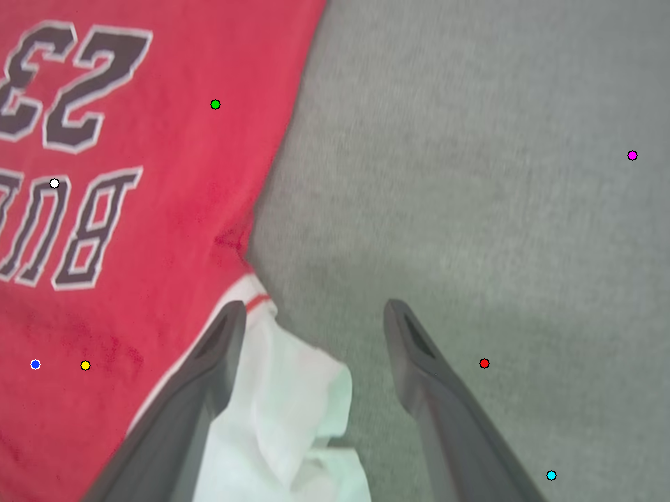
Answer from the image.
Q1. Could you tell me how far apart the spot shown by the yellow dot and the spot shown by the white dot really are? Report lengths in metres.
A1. 0.105

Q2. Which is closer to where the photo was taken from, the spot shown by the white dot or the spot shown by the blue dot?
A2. spot shown by the blue dot

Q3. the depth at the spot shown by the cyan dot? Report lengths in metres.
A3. 0.146

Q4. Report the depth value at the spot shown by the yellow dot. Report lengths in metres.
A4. 0.159

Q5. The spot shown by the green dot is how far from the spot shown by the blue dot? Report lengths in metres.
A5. 0.162

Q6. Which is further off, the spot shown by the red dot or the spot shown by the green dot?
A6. spot shown by the green dot

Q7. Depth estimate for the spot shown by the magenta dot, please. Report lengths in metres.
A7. 0.173

